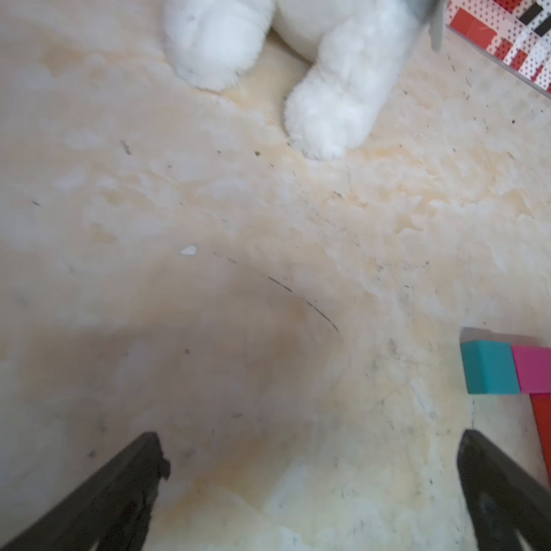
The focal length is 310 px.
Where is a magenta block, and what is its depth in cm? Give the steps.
Location: (540, 364)
Edge pixels: (543, 348), (544, 393)
Size in pixels = √((544 − 543)² + (393 − 348)²) = 45 px
Physical size ≈ 2.9 cm
Depth = focal length × physical size / size in pixels = 310 × 2.9 / 45 = 20.0 cm
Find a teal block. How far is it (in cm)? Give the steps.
Location: (488, 358)
Edge pixels: (464, 371), (514, 364)
Size in pixels = √((514 − 464)² + (371 − 364)²) = 50 px
Physical size ≈ 3.2 cm
Depth = focal length × physical size / size in pixels = 310 × 3.2 / 50 = 19.8 cm
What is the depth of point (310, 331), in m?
0.164
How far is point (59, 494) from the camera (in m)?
0.106
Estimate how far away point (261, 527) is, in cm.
12.7
